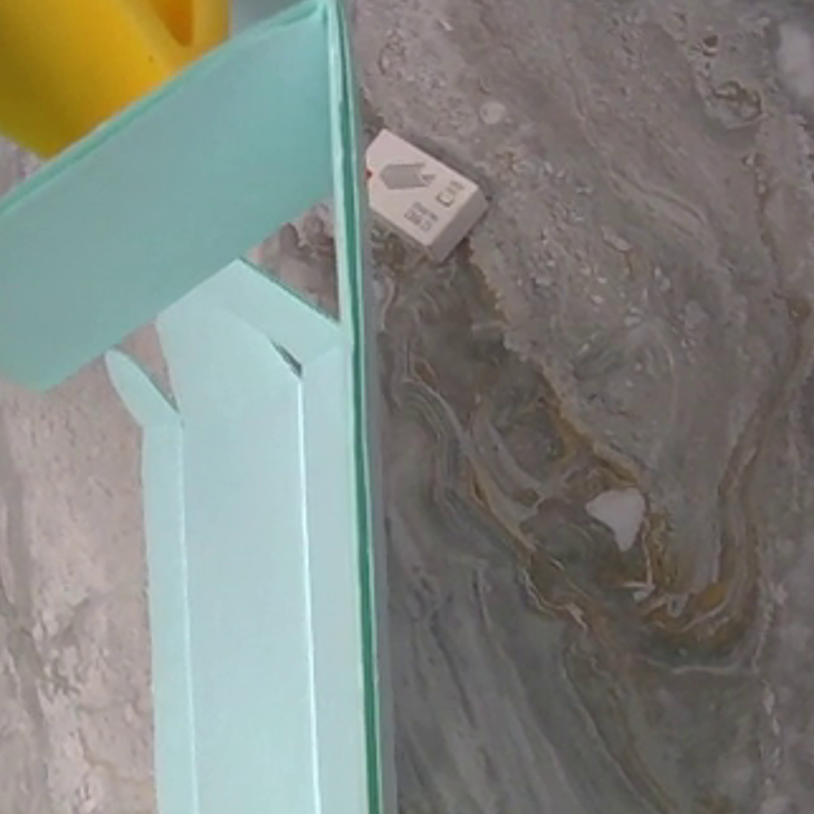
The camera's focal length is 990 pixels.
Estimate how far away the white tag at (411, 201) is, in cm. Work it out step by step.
True span ≈ 3.3 cm
Edges: (394, 230), (438, 159)
Apparent span = √((438 - 394)² + (230 - 159)²) = 84 px
Depth = focal length × true span / apparent span = 990 × 3.3 / 84 = 38.9 cm
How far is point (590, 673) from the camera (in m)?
0.328
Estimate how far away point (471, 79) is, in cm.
40.8
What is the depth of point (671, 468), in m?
0.335
